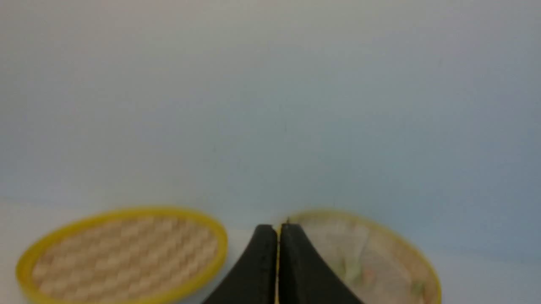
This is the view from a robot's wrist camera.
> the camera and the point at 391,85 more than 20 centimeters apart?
yes
